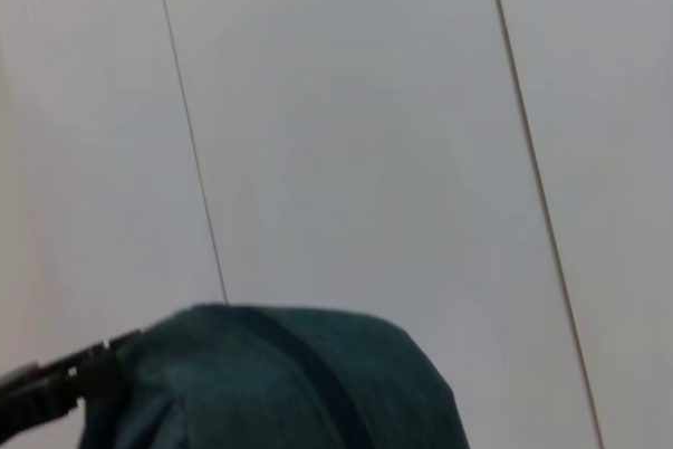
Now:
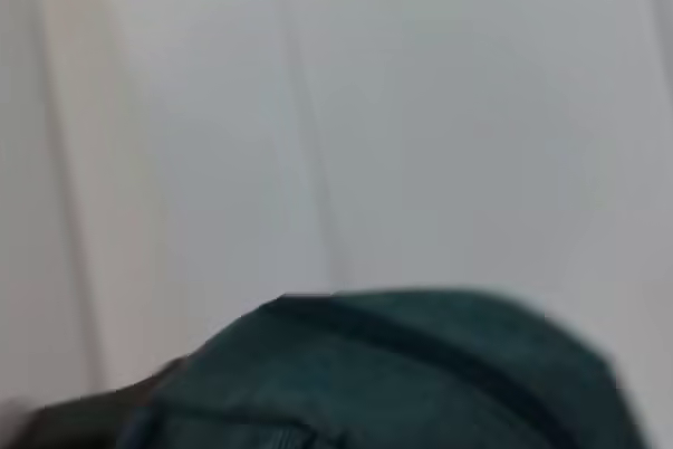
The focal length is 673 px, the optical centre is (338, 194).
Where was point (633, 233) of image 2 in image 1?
[476, 272]
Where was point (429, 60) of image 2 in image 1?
[303, 105]
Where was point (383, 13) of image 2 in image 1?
[263, 58]
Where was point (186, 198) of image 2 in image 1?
[55, 228]
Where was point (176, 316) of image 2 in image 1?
[37, 353]
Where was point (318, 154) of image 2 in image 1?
[195, 189]
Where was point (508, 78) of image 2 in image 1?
[373, 127]
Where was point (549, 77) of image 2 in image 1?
[409, 128]
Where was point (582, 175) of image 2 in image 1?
[434, 218]
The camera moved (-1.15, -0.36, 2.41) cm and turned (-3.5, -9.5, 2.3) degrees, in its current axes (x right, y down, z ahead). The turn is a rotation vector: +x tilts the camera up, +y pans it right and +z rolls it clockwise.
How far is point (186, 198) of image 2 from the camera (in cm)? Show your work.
In image 1: (55, 228)
Lens distortion: small
With the camera's turn undone = (55, 228) rotated by (3.5, 9.5, -2.3) degrees = (180, 195)
Parallax in x = 180 - 186 = -6 px, too small to triangulate
Depth by eye ~ 88.1 cm
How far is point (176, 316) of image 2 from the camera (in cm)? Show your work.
In image 1: (37, 353)
Lens distortion: small
With the camera's turn undone = (37, 353) rotated by (3.5, 9.5, -2.3) degrees = (171, 311)
Parallax in x = 171 - 176 = -5 px, too small to triangulate
Depth by eye ~ 93.9 cm
